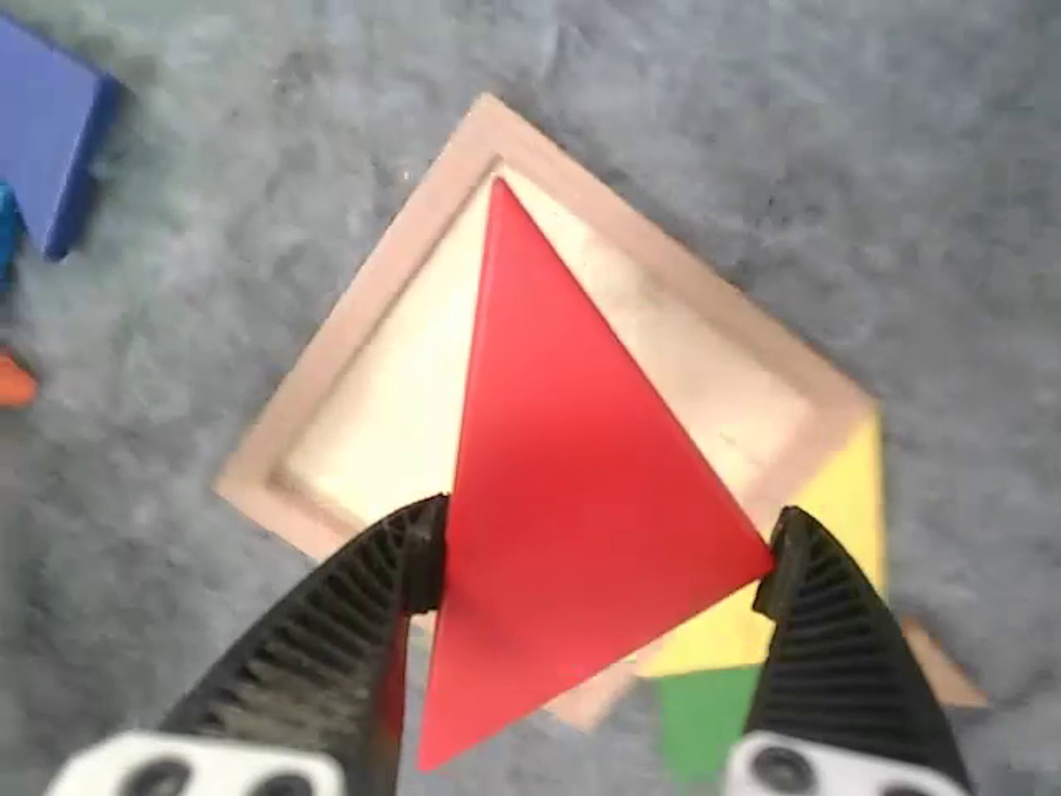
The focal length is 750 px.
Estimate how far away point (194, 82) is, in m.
0.183
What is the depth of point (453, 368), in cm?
19.4
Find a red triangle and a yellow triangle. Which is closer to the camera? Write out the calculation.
Red triangle: pixel (599, 551), depth ≈ 11.2 cm
Yellow triangle: pixel (726, 637), depth ≈ 20.4 cm
Compare the depths: 11.2 < 20.4
Answer: red triangle
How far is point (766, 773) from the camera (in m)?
0.075
